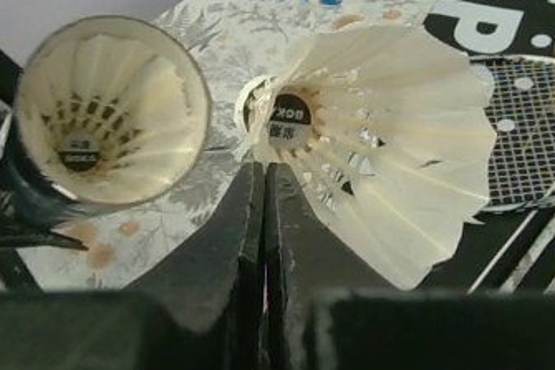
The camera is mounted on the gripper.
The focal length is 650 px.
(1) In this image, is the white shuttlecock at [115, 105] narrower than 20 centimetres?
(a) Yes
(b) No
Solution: a
